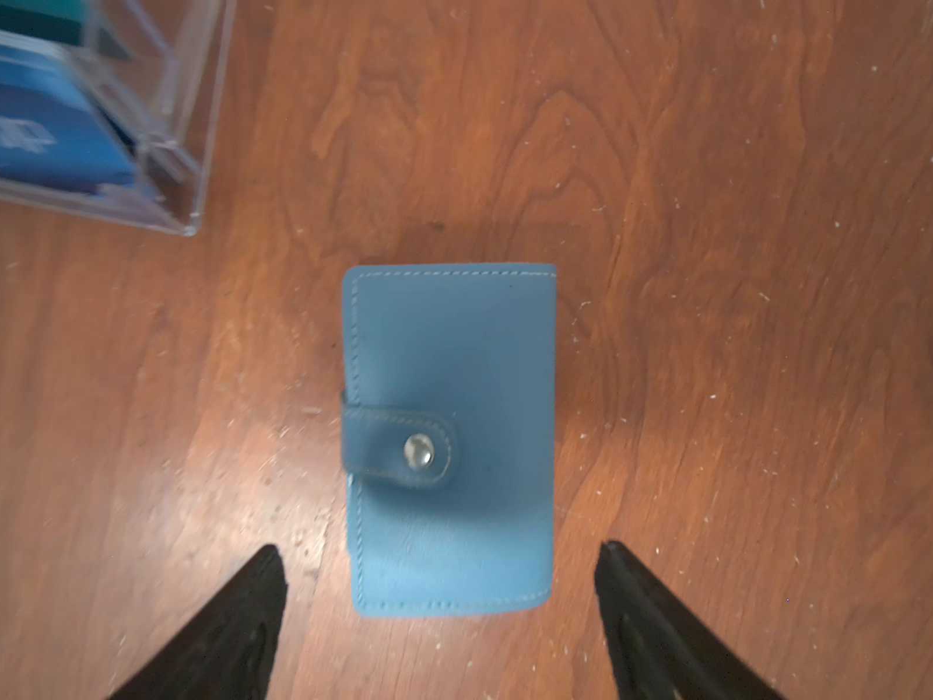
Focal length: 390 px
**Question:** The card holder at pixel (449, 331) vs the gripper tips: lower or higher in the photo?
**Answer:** Higher.

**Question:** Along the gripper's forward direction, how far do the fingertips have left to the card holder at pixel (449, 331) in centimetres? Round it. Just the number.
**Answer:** 5

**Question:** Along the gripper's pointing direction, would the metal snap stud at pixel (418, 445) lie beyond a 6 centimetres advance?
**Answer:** No.

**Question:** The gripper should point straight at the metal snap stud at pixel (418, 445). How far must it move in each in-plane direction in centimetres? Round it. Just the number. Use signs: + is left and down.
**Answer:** 1, -1

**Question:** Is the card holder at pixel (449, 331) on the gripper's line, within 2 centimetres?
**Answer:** No.

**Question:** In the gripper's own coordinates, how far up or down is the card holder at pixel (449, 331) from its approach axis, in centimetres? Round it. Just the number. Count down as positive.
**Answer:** -4

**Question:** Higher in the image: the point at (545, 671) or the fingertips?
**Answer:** The fingertips.

